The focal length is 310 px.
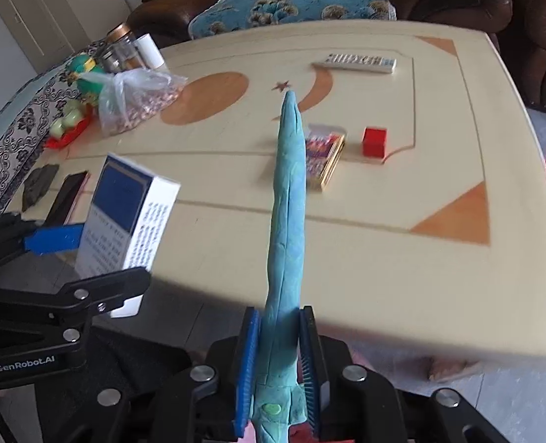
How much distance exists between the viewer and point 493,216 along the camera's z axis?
29.9cm

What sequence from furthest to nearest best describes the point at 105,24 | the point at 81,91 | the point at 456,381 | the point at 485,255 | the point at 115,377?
the point at 105,24 > the point at 81,91 > the point at 456,381 > the point at 115,377 > the point at 485,255

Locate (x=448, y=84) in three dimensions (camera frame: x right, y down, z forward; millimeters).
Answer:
(317, -255, 448)

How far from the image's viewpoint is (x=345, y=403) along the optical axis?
0.217 feet

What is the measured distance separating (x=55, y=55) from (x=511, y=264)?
355.4 cm

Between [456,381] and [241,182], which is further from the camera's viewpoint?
[456,381]

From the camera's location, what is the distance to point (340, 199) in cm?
36.9

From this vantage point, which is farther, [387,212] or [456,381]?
[456,381]

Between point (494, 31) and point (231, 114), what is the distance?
42.64 inches

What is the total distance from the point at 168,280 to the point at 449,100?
52.1cm

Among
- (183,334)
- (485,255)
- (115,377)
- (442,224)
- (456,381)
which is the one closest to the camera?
(485,255)

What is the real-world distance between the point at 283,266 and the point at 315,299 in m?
0.206

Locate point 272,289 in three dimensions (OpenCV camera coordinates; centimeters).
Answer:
(0.0, 2.7, 11.9)

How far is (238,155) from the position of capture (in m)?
0.465

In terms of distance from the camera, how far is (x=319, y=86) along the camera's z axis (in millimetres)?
524

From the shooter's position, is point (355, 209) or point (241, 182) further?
point (241, 182)

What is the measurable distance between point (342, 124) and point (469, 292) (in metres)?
0.305

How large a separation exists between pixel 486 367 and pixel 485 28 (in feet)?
3.802

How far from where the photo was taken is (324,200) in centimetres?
37.5

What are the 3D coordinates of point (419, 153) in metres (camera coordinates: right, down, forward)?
(0.201, -0.097, 0.378)

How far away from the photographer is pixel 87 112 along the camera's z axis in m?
0.759

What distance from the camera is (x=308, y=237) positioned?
35.2 cm

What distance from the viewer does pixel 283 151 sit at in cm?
13.4
